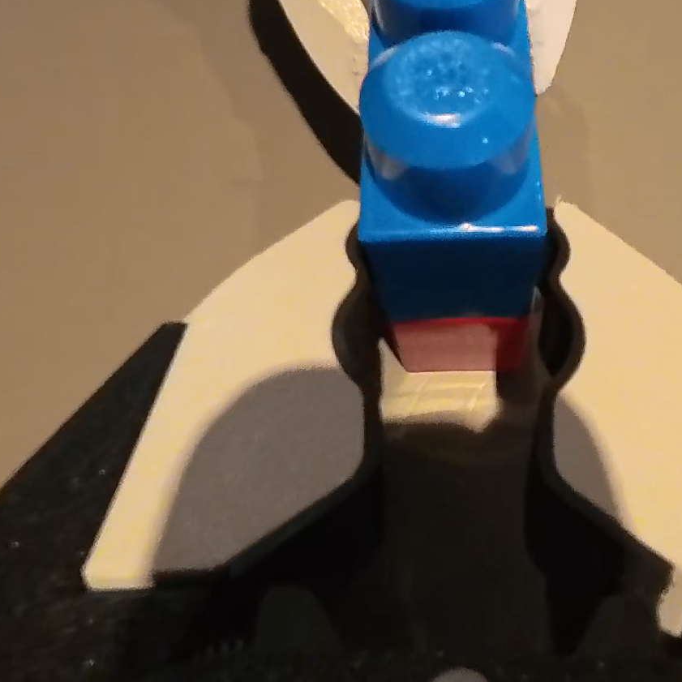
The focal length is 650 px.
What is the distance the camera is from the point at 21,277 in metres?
0.210

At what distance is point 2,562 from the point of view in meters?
0.072

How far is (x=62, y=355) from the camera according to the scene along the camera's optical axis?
199 mm

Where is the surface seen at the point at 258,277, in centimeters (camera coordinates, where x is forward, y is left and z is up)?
(10.4, 1.2, 1.1)

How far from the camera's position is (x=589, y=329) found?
0.086m

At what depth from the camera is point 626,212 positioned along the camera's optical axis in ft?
0.586

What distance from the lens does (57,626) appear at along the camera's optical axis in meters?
0.066

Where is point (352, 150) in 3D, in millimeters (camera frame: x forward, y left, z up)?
(204, -5, 63)

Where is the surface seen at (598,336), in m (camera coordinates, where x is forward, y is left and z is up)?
(0.086, -0.036, 0.001)

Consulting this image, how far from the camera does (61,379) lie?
0.644ft

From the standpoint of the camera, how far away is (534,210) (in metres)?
0.101

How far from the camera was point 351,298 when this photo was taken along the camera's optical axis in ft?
0.330
